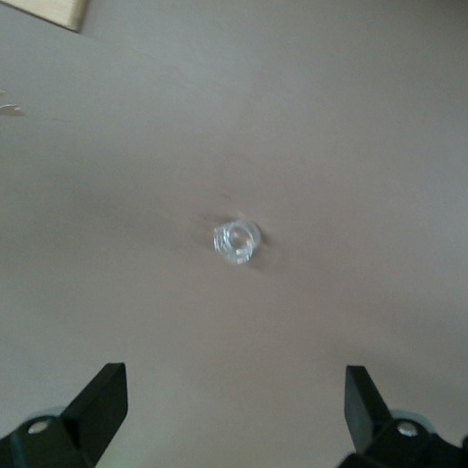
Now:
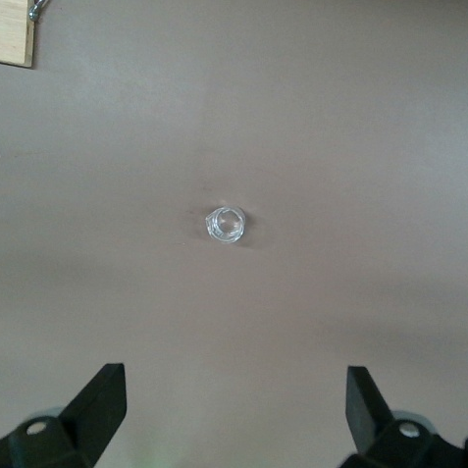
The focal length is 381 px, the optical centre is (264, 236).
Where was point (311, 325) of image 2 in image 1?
[306, 370]
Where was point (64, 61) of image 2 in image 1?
[109, 30]
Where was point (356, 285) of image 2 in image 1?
[366, 340]
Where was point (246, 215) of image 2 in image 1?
[262, 234]
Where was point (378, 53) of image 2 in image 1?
[452, 86]
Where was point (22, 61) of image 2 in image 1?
[67, 22]
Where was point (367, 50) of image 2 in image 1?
[440, 80]
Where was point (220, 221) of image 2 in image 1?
[232, 234]
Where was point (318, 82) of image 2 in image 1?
[374, 106]
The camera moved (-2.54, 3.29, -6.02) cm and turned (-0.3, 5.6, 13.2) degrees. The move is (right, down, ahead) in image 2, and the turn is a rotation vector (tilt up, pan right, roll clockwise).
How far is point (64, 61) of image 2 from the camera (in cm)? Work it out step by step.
Match in image 1: (109, 30)
Lens distortion: small
Without the rotation = (109, 30) rotated by (0.3, -5.6, -13.2) degrees = (17, 64)
Shift in x = 17 - 64 = -47 px
Pixels from centre = 17 - 264 = -247 px
Depth = (focal length × move right - pixels from centre × move ahead) / shift = (381 × (-2.54) - (-247) × (-6.02)) / (-47) = (-967.74 - 1486.94) / (-47) = -2454.68 / (-47) = 52.2 cm
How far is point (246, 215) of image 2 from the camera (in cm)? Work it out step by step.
Match in image 1: (262, 234)
Lens distortion: small
Without the rotation = (262, 234) rotated by (0.3, -5.6, -13.2) degrees = (224, 237)
Shift in x = 224 - 246 = -22 px
Pixels from centre = 224 - 264 = -40 px
Depth = (focal length × move right - pixels from centre × move ahead) / shift = (381 × (-2.54) - (-40) × (-6.02)) / (-22) = (-967.74 - 240.8) / (-22) = -1208.54 / (-22) = 54.9 cm
